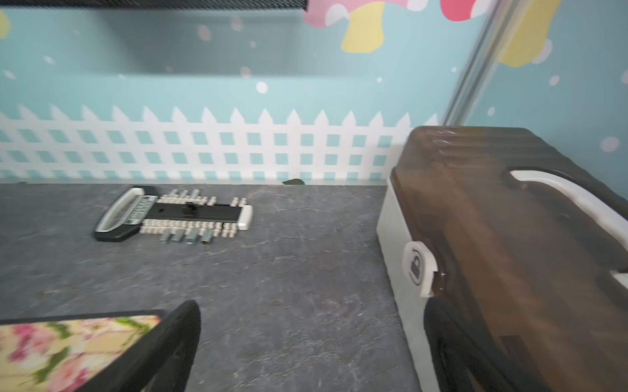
(1) Need depth of the spot at pixel 371,118 from the camera.
Solution: 0.485 metres
(2) Need depth of the spot at pixel 57,182 from the camera.
Solution: 0.531 metres
(3) Need depth of the spot at pixel 301,285 from the camera.
Solution: 0.372 metres
(4) Need depth of the spot at pixel 121,159 from the camera.
Solution: 0.517 metres
(5) Need depth of the spot at pixel 445,237 from the camera.
Solution: 0.234 metres
(6) Need depth of the spot at pixel 554,66 from the camera.
Solution: 0.308 metres
